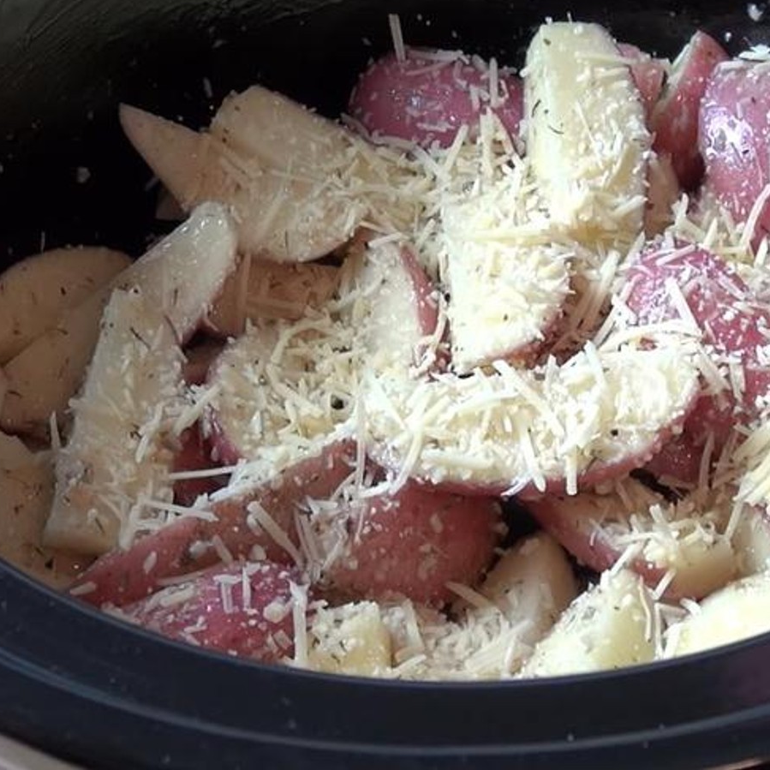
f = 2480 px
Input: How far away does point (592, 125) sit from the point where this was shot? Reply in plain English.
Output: Along the camera's viewing axis, point (592, 125) is 483 millimeters out.
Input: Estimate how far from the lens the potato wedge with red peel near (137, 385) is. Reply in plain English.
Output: The camera is separated from the potato wedge with red peel near (137, 385) by 458 millimeters.
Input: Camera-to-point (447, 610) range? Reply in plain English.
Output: The camera depth at point (447, 610) is 446 millimeters.
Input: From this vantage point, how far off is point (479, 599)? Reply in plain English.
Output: In camera coordinates, point (479, 599) has a depth of 442 millimeters.
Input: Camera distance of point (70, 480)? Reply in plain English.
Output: Point (70, 480) lies at roughly 444 millimeters from the camera.
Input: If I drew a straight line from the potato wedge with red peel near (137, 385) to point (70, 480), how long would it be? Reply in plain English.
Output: Measured in 3D, the distance from the potato wedge with red peel near (137, 385) to point (70, 480) is 24 millimeters.
